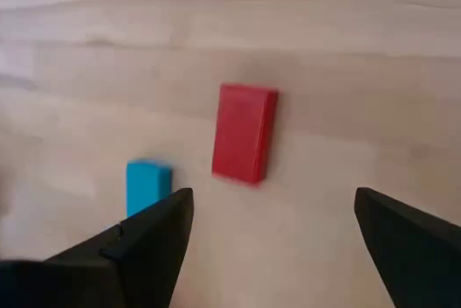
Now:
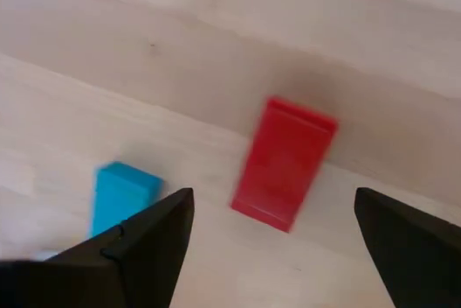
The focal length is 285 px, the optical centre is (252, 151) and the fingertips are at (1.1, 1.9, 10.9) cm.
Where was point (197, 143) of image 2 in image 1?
[190, 133]
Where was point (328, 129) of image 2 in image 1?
[266, 98]
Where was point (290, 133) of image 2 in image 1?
[239, 106]
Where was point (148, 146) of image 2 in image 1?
[159, 142]
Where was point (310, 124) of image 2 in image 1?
[251, 96]
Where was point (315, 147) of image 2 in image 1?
[258, 113]
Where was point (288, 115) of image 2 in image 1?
[235, 94]
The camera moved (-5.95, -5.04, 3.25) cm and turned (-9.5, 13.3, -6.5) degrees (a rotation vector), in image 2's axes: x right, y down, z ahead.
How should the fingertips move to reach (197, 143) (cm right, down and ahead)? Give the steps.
Same point in image 1: (190, 133)
Lens distortion: small
Corrected for the turn = (190, 133) rotated by (9.5, -13.3, 6.5) degrees = (118, 69)
Parallax in x = 118 - 197 = -79 px
Pixels from centre = 118 - 252 = -134 px
Depth = (focal length * move right - pixels from centre * move ahead) / parallax = (285 * (-5.95) - (-134) * 3.25) / (-79) = (-1695.75 - (-435.5)) / (-79) = -1260.25 / (-79) = 16.0 cm
Right of the camera = (x - centre x) * depth / focal length = (197 - 252) * 16.0 / 285 = -3.1 cm
Down from the camera = (y - centre y) * depth / focal length = (143 - 151) * 16.0 / 285 = -0.4 cm
From the fingertips = (right, down, depth) - fingertips = (-3.1, -0.4, 16.0) - (1.1, 1.9, 10.9) = (-4.2, -2.3, 5.1) cm
Would closing now pinch that exact spot? no
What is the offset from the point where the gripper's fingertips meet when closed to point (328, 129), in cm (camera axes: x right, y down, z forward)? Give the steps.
Same point in image 1: (266, 98)
Lens distortion: small
Corrected for the turn = (266, 98) rotated by (9.5, -13.3, 6.5) degrees = (207, 44)
Parallax in x = 207 - 328 = -121 px
Pixels from centre = 207 - 252 = -45 px
Depth = (focal length * move right - pixels from centre * move ahead) / parallax = (285 * (-5.95) - (-45) * 3.25) / (-121) = (-1695.75 - (-146.25)) / (-121) = -1549.5 / (-121) = 12.8 cm
Right of the camera = (x - centre x) * depth / focal length = (328 - 252) * 12.8 / 285 = 3.4 cm
Down from the camera = (y - centre y) * depth / focal length = (129 - 151) * 12.8 / 285 = -1.0 cm
From the fingertips = (right, down, depth) - fingertips = (3.4, -1.0, 12.8) - (1.1, 1.9, 10.9) = (2.3, -2.9, 1.9) cm
Would closing now pinch that exact spot? no
